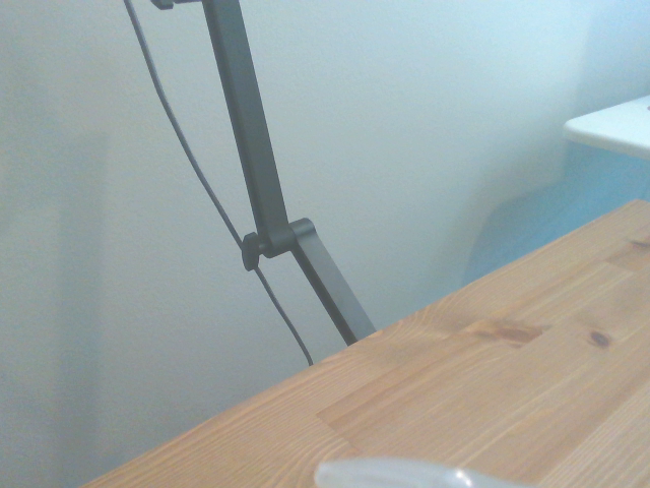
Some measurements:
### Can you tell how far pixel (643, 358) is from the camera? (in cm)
47 cm.

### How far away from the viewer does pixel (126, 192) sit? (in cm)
68 cm.

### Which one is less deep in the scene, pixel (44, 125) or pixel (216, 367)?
Pixel (44, 125).

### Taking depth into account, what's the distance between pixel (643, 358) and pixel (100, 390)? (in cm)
61 cm.

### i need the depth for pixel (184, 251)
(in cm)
75 cm.

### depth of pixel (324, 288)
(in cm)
56 cm.

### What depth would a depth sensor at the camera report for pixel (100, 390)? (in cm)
77 cm.

